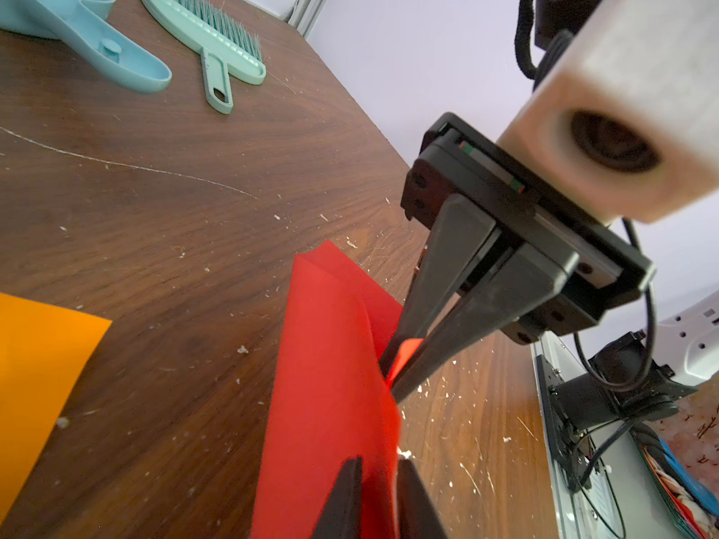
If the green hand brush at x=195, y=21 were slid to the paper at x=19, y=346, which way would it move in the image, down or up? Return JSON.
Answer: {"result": "down"}
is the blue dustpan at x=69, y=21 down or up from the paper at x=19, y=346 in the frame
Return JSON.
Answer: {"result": "up"}
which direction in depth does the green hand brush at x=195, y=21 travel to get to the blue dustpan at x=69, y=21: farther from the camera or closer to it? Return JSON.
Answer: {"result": "closer"}
